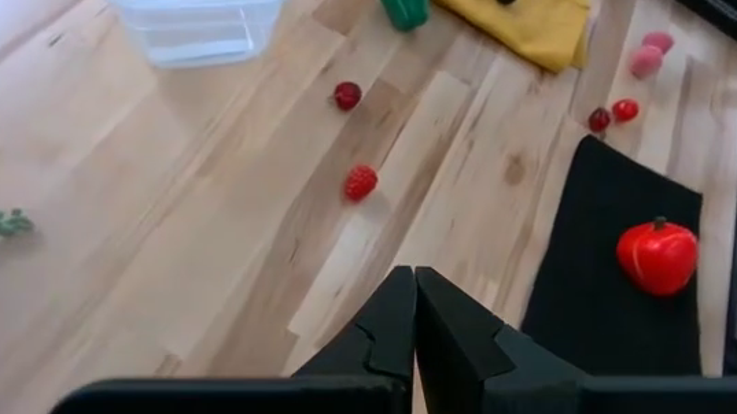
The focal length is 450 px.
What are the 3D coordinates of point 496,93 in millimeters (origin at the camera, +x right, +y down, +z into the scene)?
(126, -111, 436)

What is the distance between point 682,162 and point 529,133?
7.75 inches

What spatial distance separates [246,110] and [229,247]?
112 mm

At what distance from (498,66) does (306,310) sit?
0.31 meters

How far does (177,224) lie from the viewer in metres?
0.31

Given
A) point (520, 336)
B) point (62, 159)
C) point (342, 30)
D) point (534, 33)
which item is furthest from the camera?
point (534, 33)

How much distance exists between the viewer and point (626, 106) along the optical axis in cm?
45.6

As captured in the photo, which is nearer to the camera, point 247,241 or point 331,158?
point 247,241

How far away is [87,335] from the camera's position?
27.2 cm

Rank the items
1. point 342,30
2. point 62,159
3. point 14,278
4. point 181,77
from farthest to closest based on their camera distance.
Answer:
point 342,30, point 181,77, point 62,159, point 14,278

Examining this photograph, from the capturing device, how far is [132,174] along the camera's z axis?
31.3 cm

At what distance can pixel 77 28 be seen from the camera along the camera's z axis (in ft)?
1.11

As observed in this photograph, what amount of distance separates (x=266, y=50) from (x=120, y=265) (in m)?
0.21

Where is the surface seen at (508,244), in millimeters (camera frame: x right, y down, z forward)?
(120, 32, 377)

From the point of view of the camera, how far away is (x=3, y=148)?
296 mm

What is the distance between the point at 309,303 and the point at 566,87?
354 mm

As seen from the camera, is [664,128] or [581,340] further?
[664,128]

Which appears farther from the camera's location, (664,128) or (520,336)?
(664,128)

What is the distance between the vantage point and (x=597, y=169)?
16.67 inches

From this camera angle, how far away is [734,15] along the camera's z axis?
1.928ft

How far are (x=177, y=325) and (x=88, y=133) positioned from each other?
0.491ft

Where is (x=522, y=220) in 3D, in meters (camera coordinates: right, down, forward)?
(0.136, 0.012, 0.391)

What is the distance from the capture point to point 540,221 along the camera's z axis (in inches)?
15.57
